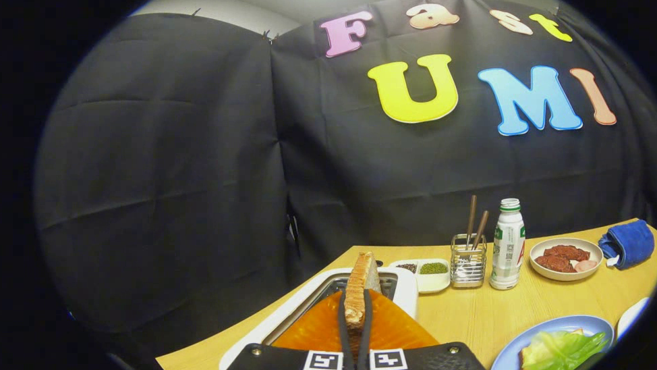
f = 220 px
Query: How far away from the viewer does the point at 349,242 sit? Tell me briefly.
Result: The depth at the point at 349,242 is 81.3 centimetres.
Query: how far away is the point at 318,206 from the camera in this shot
Answer in a sentence.
Result: The distance between the lens and the point at 318,206 is 87.1 centimetres.
Query: How far away from the viewer does the point at 231,139 sit? Answer in a sentence.
Result: The photo places the point at 231,139 at a depth of 71.9 centimetres.
